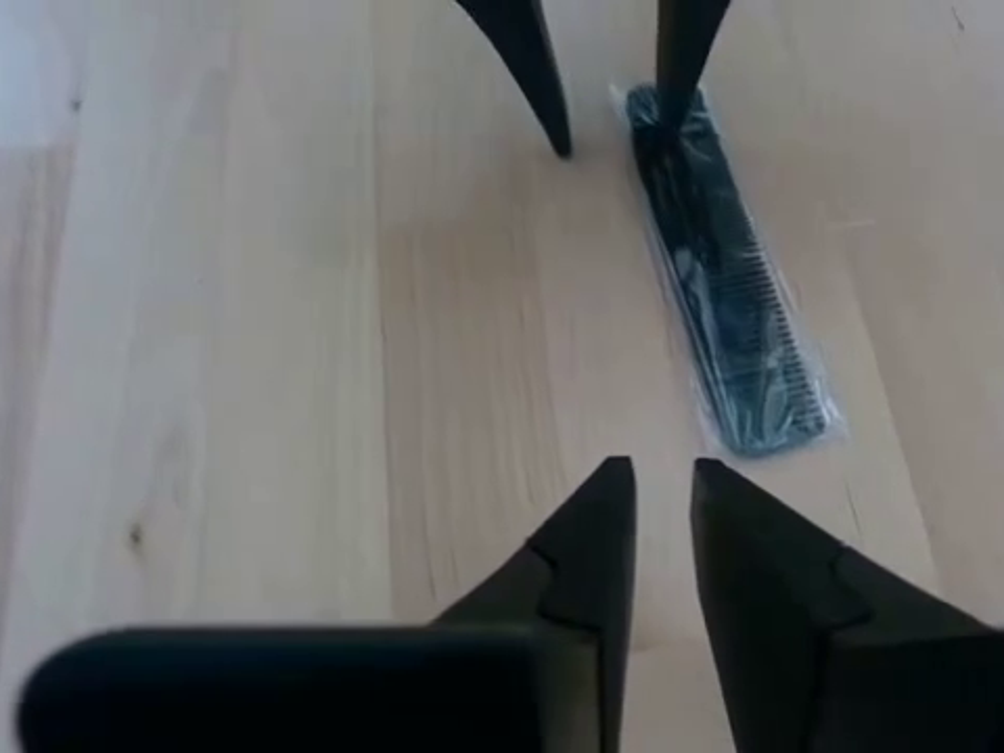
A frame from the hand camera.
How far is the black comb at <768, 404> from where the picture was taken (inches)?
7.5 in.
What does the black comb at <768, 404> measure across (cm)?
3.2 cm.
